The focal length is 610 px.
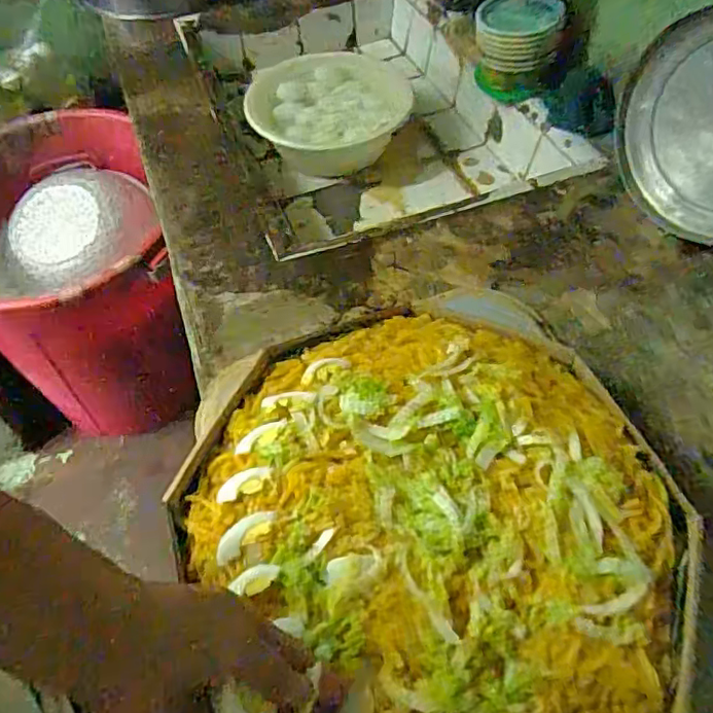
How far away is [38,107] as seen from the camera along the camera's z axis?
1.164 meters

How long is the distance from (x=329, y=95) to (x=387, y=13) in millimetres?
269

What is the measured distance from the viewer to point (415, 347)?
535 millimetres

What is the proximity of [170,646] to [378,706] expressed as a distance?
5.25 inches

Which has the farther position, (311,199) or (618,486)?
(311,199)

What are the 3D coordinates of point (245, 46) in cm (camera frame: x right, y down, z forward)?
(-20.7, -57.7, 105.4)

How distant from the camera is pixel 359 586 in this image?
43.0cm

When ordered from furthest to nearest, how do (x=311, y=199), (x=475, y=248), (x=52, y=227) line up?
(x=52, y=227) → (x=311, y=199) → (x=475, y=248)

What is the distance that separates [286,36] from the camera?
1041mm

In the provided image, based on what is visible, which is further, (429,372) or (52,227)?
(52,227)

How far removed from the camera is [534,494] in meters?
0.459

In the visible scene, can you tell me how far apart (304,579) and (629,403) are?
33.9 centimetres

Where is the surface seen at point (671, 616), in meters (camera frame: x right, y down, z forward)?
(0.201, 0.163, 0.422)

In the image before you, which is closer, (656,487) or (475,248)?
(656,487)

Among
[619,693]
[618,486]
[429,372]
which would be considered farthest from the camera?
[429,372]

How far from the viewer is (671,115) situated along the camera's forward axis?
0.663 meters

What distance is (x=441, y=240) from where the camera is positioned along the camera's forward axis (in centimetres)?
67.9

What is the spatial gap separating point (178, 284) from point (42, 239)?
24.85 inches

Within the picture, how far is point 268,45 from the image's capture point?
105.7 centimetres

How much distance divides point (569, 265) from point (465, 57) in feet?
1.320

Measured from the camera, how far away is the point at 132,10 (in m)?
0.976

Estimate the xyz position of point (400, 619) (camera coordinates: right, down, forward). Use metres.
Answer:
(0.028, 0.167, 0.418)

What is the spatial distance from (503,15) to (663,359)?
50.8 cm
